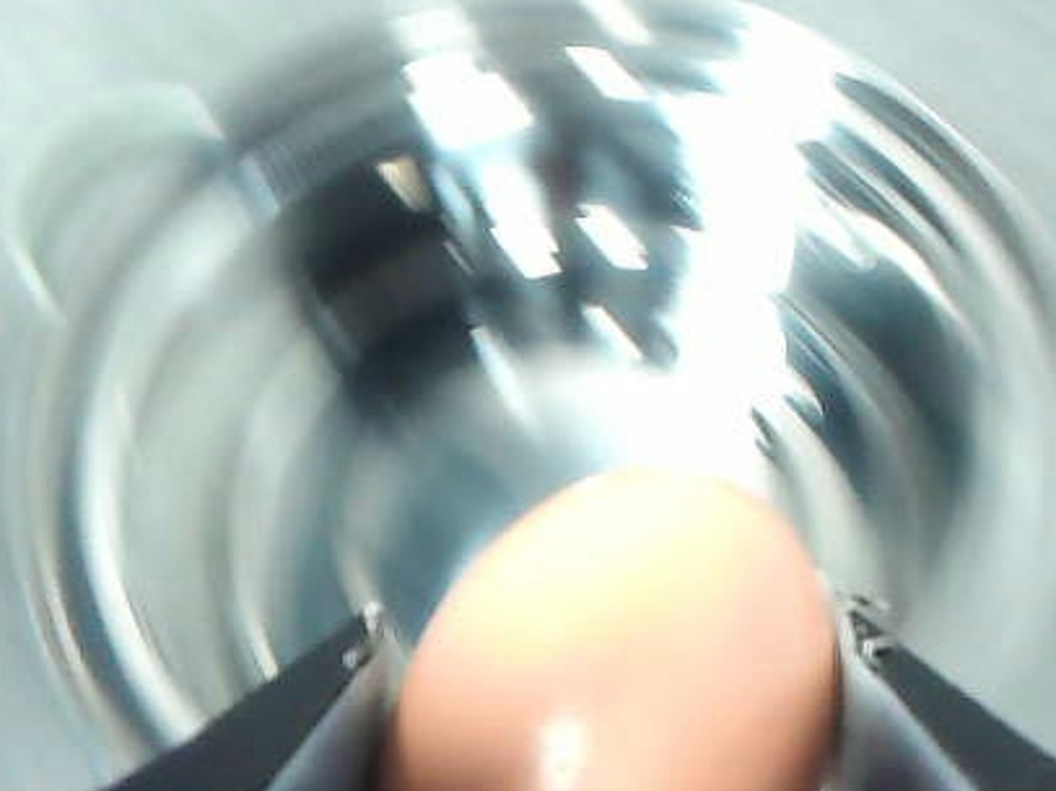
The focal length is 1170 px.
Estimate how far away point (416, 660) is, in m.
0.117
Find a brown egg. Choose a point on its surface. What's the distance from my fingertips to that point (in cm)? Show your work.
Where the fingertips would meet: at (605, 637), depth ≈ 13.4 cm
Brown egg: at (605, 758), depth ≈ 9.9 cm
Ahead = object depth - fingertip depth = 9.9 - 13.4 = -3.5 cm
Right of the fingertips ≈ 0.0 cm
Down from the fingertips ≈ 0.4 cm
Straight-line distance = sqrt(ahead^2 + right^2 + down^2) = sqrt((-3.5)^2 + 0.0^2 + 0.4^2) = 3.5 cm
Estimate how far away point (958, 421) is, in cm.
27.7
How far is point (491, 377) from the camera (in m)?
0.344
